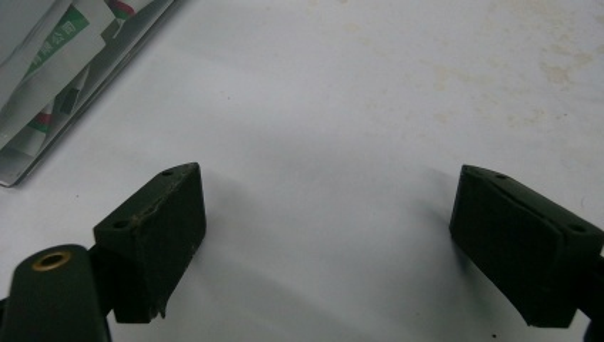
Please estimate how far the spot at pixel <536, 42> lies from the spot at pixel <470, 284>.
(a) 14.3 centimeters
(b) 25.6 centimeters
(a) 14.3 centimeters

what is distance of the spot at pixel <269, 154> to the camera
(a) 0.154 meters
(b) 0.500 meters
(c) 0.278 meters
(a) 0.154 meters

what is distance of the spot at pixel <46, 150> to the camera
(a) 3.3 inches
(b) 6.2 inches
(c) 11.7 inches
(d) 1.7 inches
(b) 6.2 inches

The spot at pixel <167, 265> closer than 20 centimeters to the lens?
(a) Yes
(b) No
(a) Yes

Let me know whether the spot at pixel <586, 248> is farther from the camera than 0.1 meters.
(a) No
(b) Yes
(a) No

